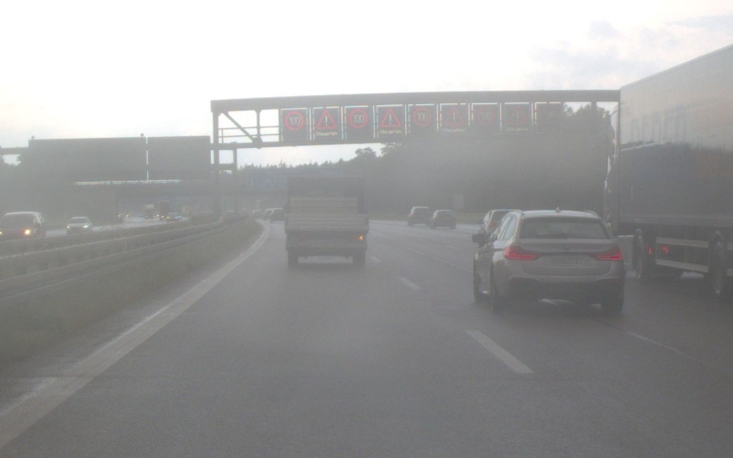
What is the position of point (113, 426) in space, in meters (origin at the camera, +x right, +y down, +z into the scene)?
(-1.77, 1.37, 13.17)

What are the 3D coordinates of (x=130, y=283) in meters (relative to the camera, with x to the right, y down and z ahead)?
(-3.95, 0.90, 31.56)

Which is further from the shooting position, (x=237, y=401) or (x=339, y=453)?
(x=237, y=401)

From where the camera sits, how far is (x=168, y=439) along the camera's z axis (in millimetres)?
12444

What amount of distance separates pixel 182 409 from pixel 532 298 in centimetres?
1123

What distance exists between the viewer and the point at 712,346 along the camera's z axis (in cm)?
2450

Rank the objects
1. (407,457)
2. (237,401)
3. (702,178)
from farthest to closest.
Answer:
(702,178) > (237,401) > (407,457)

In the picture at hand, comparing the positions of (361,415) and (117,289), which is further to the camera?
(117,289)

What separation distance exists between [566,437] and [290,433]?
1.91 meters

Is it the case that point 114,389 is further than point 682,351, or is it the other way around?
point 682,351

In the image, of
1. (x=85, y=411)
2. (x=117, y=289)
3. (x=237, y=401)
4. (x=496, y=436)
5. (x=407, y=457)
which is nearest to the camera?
(x=407, y=457)

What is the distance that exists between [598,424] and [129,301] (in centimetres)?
1512

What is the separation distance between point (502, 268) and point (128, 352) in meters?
6.76

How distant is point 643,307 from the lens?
24640 mm

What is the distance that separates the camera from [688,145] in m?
24.1

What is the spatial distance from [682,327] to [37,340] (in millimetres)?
9040

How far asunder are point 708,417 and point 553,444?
1584mm

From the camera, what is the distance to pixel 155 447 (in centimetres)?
1225

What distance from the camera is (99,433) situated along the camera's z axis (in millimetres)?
12853

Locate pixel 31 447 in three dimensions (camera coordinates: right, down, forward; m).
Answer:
(-2.19, 1.42, 12.34)

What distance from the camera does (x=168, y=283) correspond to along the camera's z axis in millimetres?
34556

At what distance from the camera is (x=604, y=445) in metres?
12.3

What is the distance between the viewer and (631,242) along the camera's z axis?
24567 millimetres
